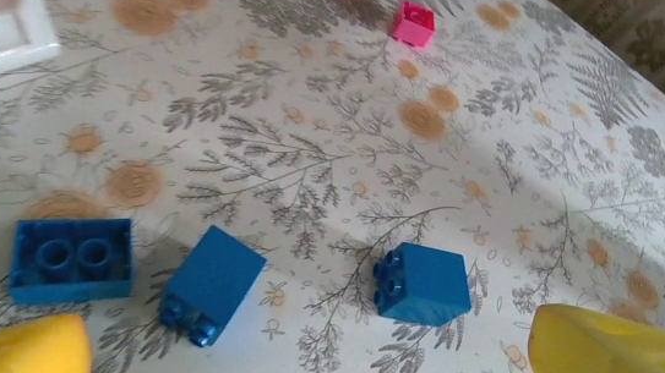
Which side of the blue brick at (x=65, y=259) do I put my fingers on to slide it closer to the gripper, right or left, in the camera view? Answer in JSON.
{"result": "left"}
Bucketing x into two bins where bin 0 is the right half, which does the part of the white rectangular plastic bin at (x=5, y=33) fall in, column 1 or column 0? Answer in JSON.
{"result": "column 1"}
